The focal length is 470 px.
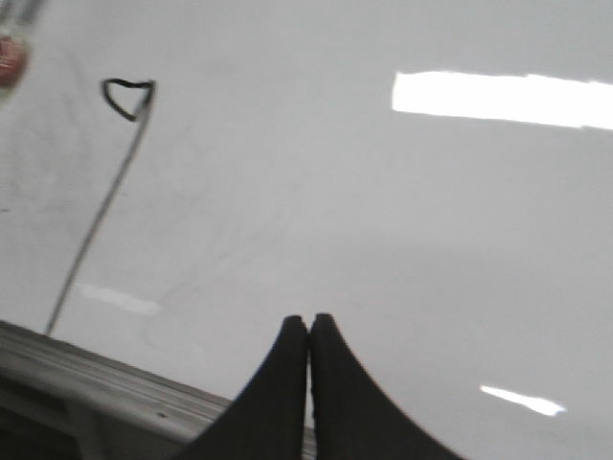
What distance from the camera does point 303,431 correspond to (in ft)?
0.249

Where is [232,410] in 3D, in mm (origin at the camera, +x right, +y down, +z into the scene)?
(-12, 30, 74)

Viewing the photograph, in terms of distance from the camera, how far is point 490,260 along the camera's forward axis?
0.172m

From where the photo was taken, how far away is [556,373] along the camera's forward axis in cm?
15.8

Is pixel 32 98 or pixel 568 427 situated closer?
pixel 568 427

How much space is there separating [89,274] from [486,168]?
0.578ft

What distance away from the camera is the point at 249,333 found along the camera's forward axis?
0.617 feet

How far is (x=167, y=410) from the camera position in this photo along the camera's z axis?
7.25 inches

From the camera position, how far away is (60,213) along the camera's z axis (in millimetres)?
226

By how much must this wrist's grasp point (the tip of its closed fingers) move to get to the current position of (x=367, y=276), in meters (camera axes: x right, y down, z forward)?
(0.021, -0.010, 0.065)

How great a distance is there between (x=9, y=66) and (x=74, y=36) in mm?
38

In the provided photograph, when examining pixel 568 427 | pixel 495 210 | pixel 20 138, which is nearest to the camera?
pixel 568 427

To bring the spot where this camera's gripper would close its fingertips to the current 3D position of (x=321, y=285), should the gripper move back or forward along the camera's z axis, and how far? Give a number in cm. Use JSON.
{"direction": "forward", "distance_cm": 6.8}

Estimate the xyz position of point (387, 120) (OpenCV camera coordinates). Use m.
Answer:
(0.032, -0.042, 0.196)

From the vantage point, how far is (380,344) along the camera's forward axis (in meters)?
0.175

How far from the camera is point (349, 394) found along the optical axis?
0.077 meters

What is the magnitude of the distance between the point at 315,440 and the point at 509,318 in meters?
0.101

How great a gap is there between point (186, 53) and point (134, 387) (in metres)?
0.155

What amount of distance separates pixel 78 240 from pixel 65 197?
0.024 m

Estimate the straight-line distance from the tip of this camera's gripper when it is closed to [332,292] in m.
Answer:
0.067

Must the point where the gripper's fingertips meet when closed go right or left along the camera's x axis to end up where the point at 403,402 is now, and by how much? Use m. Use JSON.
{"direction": "right", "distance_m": 0.033}

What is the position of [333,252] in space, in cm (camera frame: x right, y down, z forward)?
(0.9, 1.3, 18.7)

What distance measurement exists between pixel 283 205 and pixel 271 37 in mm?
83

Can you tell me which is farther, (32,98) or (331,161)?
(32,98)

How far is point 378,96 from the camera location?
19.9 cm

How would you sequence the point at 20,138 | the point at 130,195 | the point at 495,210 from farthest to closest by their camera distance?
the point at 20,138 > the point at 130,195 > the point at 495,210
